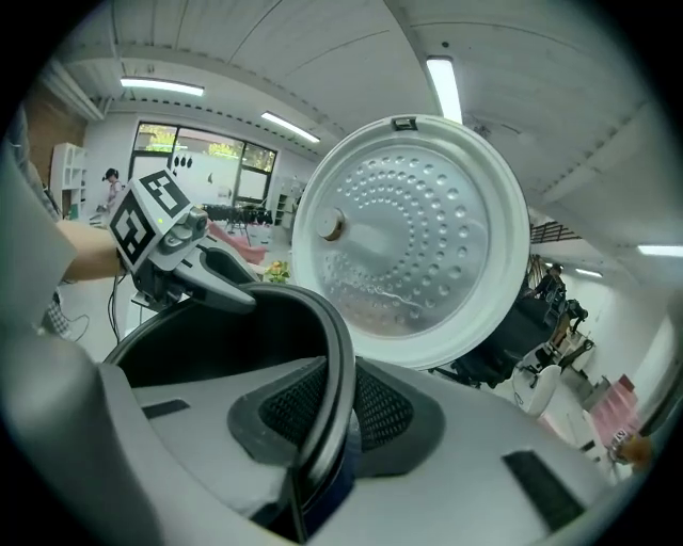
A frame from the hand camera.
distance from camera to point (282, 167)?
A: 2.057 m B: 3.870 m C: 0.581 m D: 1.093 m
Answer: B: 3.870 m
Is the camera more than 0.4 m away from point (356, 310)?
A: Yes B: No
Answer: B: No
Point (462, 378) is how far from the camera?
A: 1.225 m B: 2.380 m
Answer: A: 1.225 m
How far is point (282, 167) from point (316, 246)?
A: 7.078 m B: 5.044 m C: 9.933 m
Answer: B: 5.044 m
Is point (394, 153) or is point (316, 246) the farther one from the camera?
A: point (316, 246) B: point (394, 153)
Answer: A: point (316, 246)
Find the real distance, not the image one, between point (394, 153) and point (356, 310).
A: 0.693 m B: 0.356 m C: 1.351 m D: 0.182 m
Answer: D: 0.182 m
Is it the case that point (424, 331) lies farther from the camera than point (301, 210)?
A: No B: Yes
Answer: A: No
